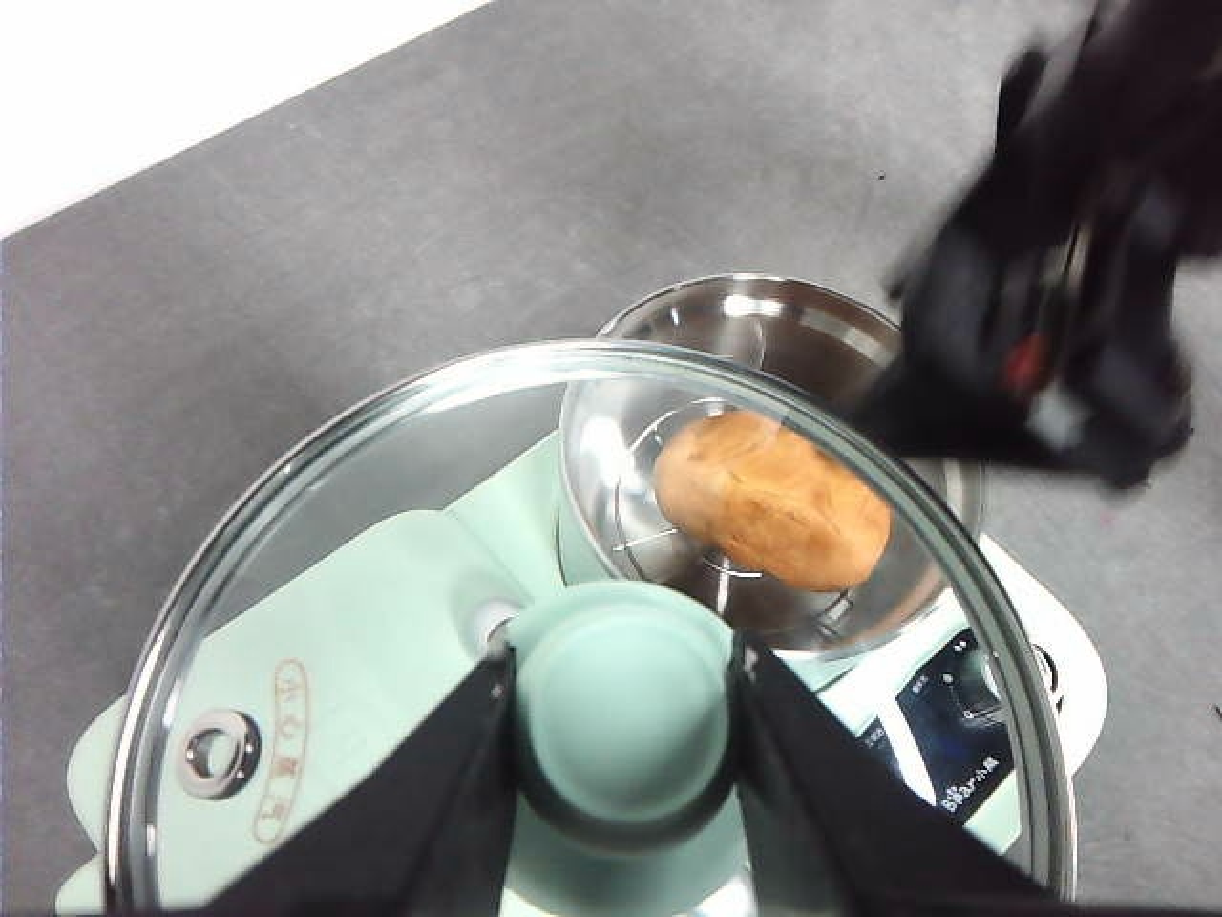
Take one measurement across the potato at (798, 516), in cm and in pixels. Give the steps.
True size: about 8.7 cm
Edge pixels: (670, 441), (877, 563)
Apparent size = sqrt((877 - 670)^2 + (563 - 441)^2) = 240 px
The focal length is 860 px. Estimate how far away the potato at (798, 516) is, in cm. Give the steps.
Depth = focal length * true size / apparent size = 860 * 8.7 / 240 = 31.2 cm
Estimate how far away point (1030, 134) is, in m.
0.24
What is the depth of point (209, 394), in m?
0.46
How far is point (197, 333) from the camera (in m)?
0.48
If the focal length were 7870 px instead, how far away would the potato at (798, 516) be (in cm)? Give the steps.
Depth = focal length * true size / apparent size = 7870 * 8.7 / 240 = 285.3 cm
